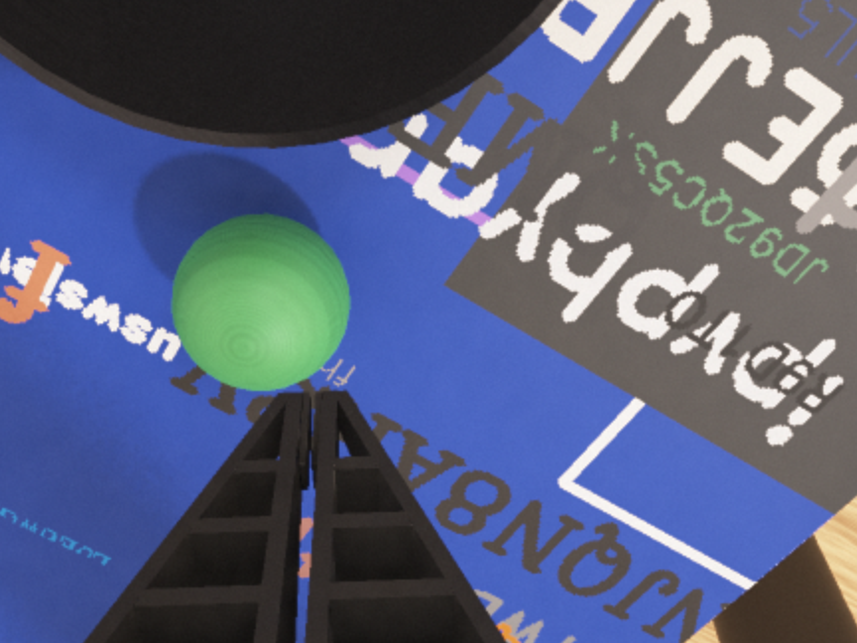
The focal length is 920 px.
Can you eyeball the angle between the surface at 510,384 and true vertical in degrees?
90°
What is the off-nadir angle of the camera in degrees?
30°
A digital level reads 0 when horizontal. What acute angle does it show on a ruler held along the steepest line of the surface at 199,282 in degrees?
50°
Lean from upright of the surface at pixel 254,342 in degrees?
82°
